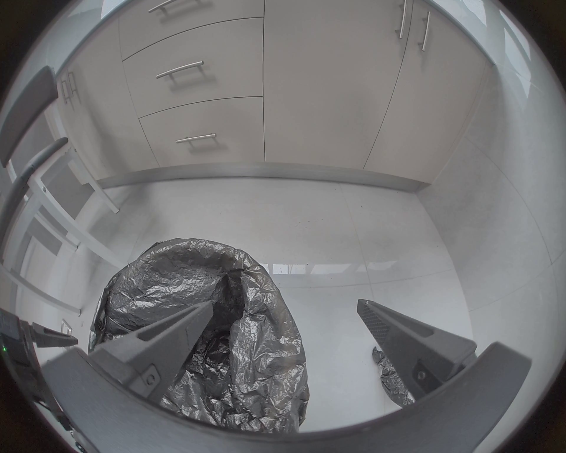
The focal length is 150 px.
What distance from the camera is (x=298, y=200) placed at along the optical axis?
577 millimetres

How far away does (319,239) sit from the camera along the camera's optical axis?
48.1 centimetres

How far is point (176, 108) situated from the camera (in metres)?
0.342

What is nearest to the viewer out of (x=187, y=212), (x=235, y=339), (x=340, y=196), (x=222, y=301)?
(x=235, y=339)

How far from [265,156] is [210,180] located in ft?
0.962

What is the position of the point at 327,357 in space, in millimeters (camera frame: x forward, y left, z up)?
(288, -108, -311)

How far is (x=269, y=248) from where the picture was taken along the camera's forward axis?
0.455 metres

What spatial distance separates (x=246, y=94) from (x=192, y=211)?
434 millimetres

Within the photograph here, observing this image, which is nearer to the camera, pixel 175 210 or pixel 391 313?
pixel 391 313

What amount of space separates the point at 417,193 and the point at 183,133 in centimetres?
110.6

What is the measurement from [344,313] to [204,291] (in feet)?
1.146

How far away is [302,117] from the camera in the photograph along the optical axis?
1.301 ft

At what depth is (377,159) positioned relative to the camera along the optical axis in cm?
49.3

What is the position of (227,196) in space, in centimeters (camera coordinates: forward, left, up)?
(57.6, 21.7, 11.9)

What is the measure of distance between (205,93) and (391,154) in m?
0.656

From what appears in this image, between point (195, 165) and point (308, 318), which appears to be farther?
point (195, 165)

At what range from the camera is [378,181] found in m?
0.645

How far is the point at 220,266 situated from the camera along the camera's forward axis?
16.8cm

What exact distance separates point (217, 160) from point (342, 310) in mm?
636

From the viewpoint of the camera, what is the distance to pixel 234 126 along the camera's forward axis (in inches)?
16.46

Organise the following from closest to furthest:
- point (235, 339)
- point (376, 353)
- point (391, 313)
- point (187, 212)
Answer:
point (391, 313) < point (235, 339) < point (376, 353) < point (187, 212)

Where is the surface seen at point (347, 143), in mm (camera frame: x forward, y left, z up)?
(458, -221, 282)
